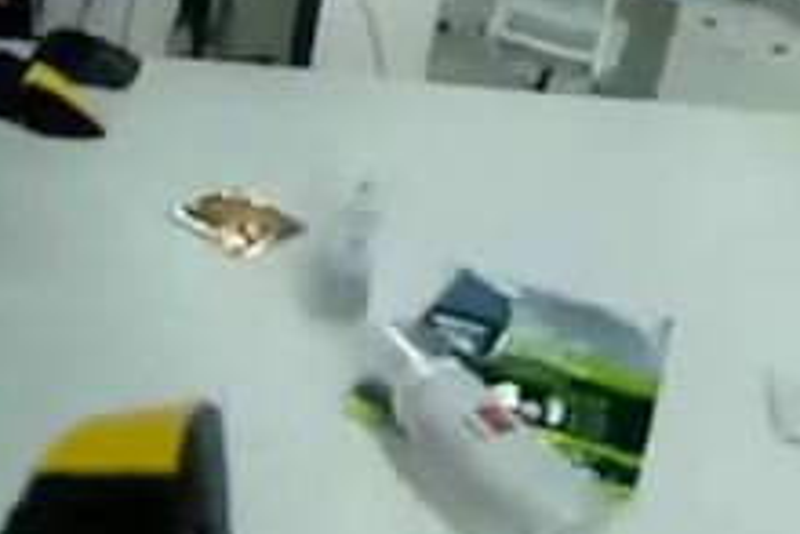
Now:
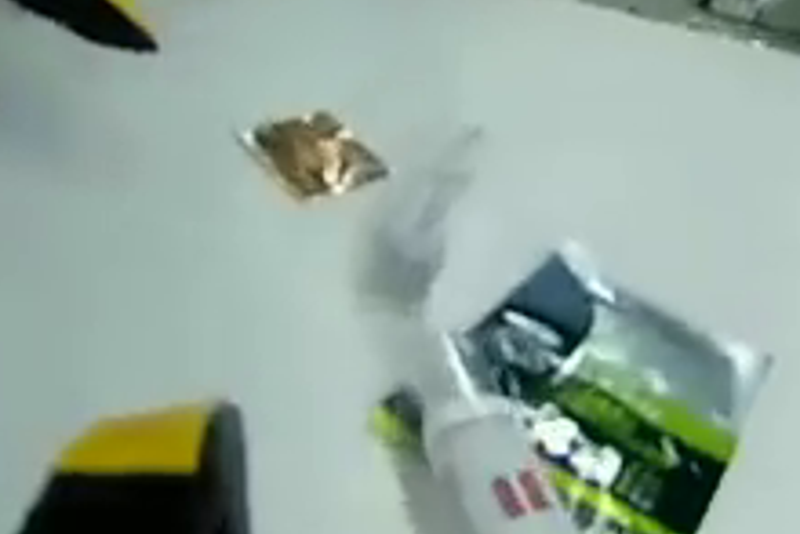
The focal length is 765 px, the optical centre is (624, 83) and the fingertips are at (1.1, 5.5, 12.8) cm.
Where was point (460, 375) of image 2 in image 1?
[411, 353]
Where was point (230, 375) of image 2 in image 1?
[213, 390]
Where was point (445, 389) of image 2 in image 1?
[403, 364]
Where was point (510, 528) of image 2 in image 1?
[490, 445]
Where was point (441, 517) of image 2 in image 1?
[425, 468]
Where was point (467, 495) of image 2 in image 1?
[445, 432]
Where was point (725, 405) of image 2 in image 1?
[642, 358]
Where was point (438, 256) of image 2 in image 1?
[367, 274]
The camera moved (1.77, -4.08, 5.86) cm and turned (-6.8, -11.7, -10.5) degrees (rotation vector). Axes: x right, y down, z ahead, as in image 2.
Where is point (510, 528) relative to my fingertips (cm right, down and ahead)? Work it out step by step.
Same point in image 1: (490, 445)
Lens distortion: too large to triangulate
Depth by eye ≈ 18.7 cm
Right of the camera ≈ -3.2 cm
Down from the camera ≈ 12.6 cm
From the fingertips = (right, down, depth) - fingertips = (-3.2, 12.6, 18.7) - (1.1, 5.5, 12.8) = (-4.3, 7.1, 5.9) cm
Would closing now pinch that exact spot? no
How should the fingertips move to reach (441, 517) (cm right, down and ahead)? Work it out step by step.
Same point in image 1: (425, 468)
Lens distortion: too large to triangulate
Depth by eye ≈ 21.1 cm
Right of the camera ≈ -5.9 cm
Down from the camera ≈ 13.9 cm
From the fingertips = (right, down, depth) - fingertips = (-5.9, 13.9, 21.1) - (1.1, 5.5, 12.8) = (-7.0, 8.4, 8.3) cm
Would closing now pinch that exact spot? no
